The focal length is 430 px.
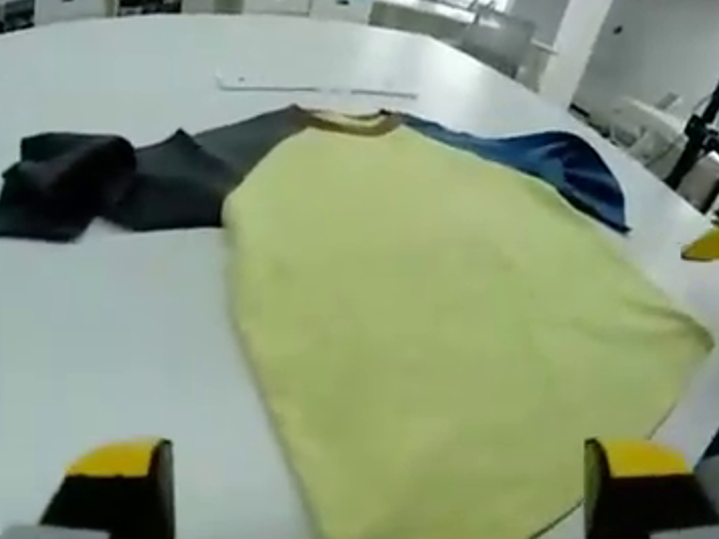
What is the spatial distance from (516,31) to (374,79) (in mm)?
2459

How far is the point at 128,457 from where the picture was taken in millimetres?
88

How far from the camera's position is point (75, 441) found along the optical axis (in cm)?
14.7

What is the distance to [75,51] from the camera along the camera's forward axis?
543mm

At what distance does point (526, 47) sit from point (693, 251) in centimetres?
270.3

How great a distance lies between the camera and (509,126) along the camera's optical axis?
60.8cm

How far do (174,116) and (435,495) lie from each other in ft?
1.358

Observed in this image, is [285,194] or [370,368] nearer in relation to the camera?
[370,368]

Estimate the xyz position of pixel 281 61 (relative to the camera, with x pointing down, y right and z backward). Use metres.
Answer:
(-0.328, -0.125, -0.611)

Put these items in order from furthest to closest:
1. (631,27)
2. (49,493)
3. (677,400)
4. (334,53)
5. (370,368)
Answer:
1. (631,27)
2. (334,53)
3. (677,400)
4. (370,368)
5. (49,493)

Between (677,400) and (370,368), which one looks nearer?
(370,368)

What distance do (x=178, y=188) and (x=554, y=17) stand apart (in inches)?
182.93

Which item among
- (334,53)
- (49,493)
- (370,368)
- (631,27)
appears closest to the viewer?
(49,493)

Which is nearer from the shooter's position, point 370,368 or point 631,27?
point 370,368

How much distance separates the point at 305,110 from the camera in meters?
0.443

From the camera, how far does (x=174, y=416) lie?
171 millimetres

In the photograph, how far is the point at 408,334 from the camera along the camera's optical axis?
0.239 metres

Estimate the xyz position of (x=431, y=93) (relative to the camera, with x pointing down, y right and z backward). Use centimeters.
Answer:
(-28.0, 11.3, -63.4)

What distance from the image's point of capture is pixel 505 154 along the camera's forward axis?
1.586 ft

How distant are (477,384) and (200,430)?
0.144m

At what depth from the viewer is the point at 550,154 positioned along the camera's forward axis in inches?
18.91

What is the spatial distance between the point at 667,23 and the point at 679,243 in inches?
195.93

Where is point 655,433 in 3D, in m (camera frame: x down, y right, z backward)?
(0.107, 0.190, -0.213)
